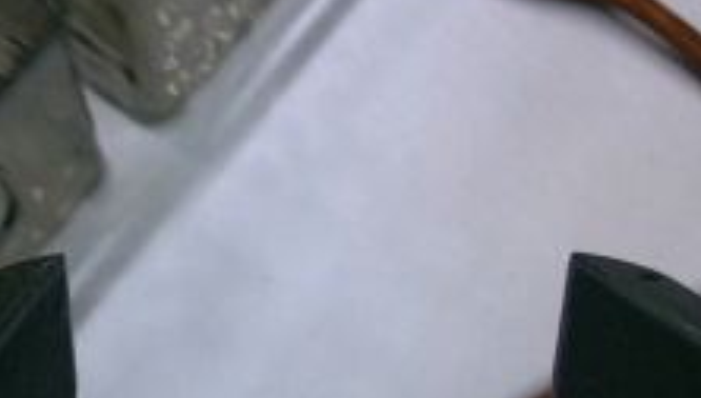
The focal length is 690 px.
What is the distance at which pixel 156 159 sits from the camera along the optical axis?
213 millimetres

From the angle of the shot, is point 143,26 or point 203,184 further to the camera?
point 203,184

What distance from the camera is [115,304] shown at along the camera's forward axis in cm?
19.3

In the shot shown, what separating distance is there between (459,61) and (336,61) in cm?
4.3

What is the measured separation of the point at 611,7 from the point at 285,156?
0.446ft

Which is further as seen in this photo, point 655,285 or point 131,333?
point 131,333

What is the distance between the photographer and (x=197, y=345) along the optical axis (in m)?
0.19

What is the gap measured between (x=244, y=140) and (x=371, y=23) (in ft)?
0.21

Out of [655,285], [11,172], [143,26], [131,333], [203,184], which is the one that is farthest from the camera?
[203,184]

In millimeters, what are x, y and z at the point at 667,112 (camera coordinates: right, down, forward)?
(108, -29, 255)

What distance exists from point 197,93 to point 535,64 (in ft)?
0.39

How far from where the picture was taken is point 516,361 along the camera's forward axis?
0.21 metres

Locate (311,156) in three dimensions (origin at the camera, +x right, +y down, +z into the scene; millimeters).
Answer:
(-13, -14, 223)

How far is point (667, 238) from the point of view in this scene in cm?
23.5

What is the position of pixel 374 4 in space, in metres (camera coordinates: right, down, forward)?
(0.007, -0.068, 0.251)

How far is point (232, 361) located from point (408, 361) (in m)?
0.05

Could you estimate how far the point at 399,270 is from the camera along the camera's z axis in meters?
0.21

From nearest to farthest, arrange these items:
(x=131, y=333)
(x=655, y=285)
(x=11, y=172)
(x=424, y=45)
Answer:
1. (x=655, y=285)
2. (x=11, y=172)
3. (x=131, y=333)
4. (x=424, y=45)

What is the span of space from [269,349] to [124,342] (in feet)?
0.14

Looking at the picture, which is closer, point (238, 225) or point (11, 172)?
point (11, 172)

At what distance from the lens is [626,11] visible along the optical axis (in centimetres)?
25.7

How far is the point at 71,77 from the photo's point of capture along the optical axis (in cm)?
15.3

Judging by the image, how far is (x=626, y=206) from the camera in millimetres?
237
